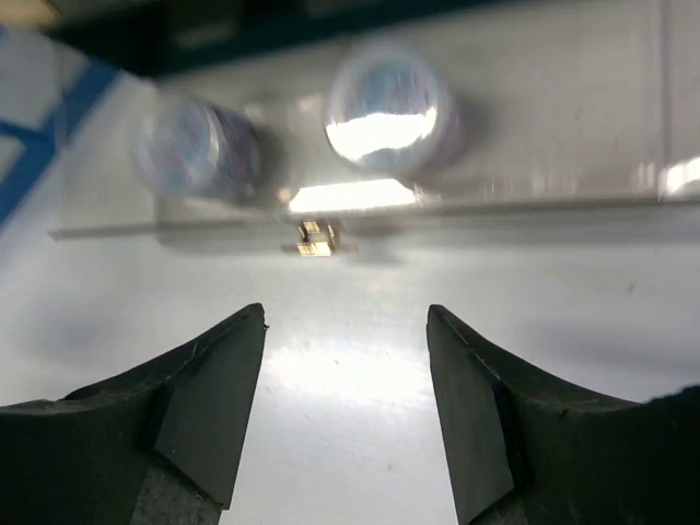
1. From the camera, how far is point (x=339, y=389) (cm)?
26.5
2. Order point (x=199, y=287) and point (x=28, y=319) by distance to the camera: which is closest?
point (x=199, y=287)
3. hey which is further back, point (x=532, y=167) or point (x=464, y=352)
point (x=532, y=167)
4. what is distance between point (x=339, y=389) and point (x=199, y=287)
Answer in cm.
12.6
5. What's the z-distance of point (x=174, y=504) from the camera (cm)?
7.8
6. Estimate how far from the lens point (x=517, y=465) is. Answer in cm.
6.1
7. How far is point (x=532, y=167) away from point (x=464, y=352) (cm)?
15.9
